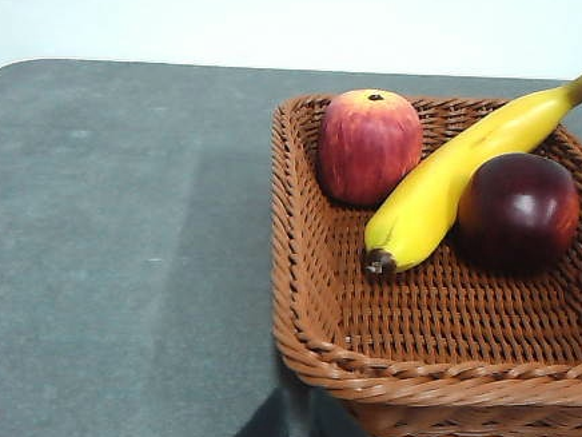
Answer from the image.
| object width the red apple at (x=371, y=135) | 64 mm |
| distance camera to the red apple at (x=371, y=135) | 369 mm |
